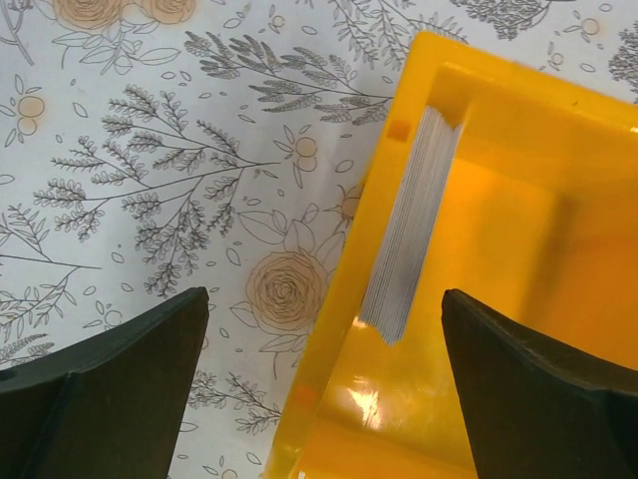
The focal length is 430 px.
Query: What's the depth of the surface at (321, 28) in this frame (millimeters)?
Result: Approximately 223 mm.
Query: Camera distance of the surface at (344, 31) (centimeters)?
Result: Somewhere near 22.3 cm.
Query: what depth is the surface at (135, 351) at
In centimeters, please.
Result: Looks like 9.6 cm.
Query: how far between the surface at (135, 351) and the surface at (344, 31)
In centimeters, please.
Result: That's roughly 19.2 cm.
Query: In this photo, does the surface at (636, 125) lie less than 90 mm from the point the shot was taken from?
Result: No.
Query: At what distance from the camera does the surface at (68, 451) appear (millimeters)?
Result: The surface at (68, 451) sits about 72 mm away.
